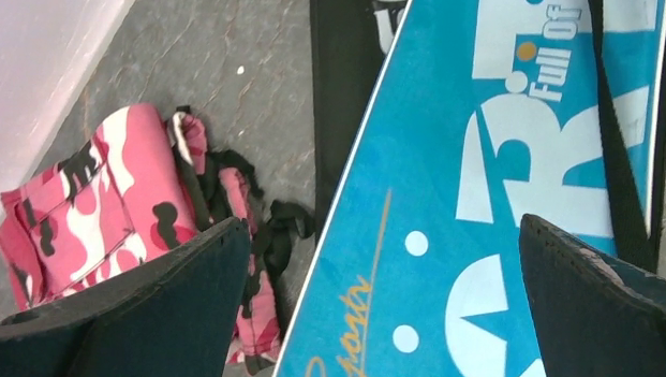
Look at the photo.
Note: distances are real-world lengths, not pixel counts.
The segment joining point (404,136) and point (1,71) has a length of 417 mm.
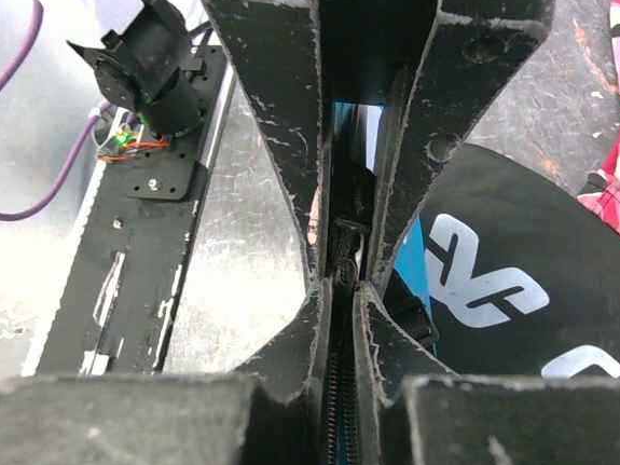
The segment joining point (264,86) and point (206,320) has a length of 353 mm.
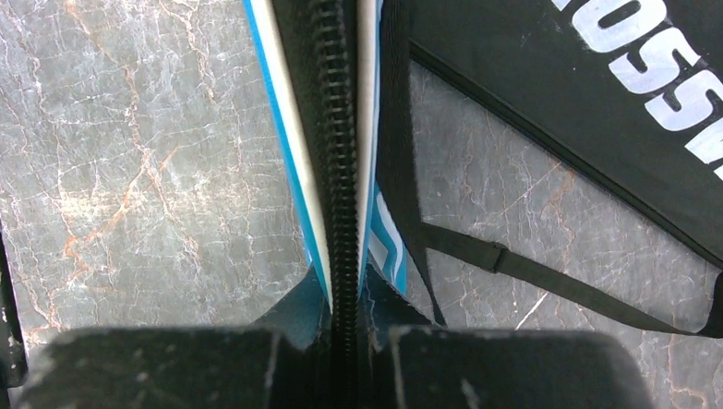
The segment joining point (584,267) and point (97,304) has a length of 373 mm.
